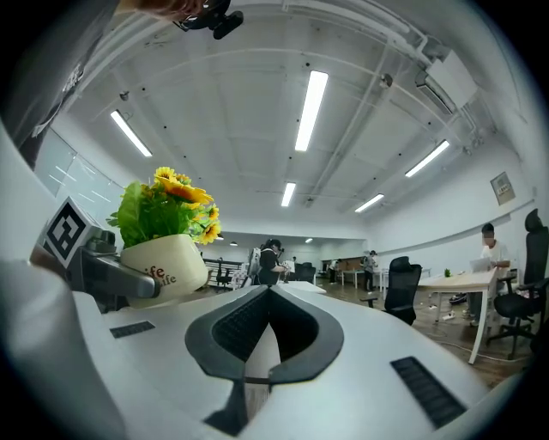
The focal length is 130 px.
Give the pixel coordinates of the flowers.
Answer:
(171, 205)

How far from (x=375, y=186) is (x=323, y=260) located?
13.021 ft

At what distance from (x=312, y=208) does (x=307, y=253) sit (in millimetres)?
2267

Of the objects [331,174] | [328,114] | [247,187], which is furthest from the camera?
[247,187]

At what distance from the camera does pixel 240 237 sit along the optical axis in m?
5.972

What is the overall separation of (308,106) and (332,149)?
1667 mm

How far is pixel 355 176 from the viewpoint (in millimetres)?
3289

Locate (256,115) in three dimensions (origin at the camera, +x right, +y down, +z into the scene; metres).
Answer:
(-0.359, -1.998, 2.092)

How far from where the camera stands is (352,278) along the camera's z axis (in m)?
5.197

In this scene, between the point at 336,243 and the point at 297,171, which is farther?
the point at 336,243

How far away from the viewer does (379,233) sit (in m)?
4.198

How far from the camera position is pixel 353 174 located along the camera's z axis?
10.645 ft

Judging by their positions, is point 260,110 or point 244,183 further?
point 244,183

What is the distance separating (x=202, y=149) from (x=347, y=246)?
657.7 cm

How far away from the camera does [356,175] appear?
325.3 cm

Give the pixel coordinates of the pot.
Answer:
(166, 265)

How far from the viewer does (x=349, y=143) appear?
2.348m

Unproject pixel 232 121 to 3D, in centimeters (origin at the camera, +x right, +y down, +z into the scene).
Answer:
(-84.9, -198.8, 220.2)

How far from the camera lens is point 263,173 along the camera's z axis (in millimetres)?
3714
